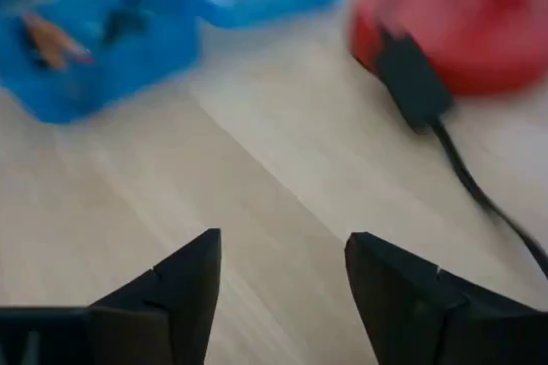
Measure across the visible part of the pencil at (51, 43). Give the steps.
Real size: about 2.9 cm
Edge pixels: (41, 57), (62, 30)
Size in pixels = sqrt((62 - 41)^2 + (57 - 30)^2) = 34 px
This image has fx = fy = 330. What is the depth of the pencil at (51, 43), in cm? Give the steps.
Depth = focal length * real size / size in pixels = 330 * 2.9 / 34 = 28.1 cm
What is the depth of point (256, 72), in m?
0.239
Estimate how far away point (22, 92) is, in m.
0.195
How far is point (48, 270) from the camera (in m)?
0.160
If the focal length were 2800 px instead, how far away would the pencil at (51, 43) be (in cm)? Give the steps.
Depth = focal length * real size / size in pixels = 2800 * 2.9 / 34 = 238.8 cm
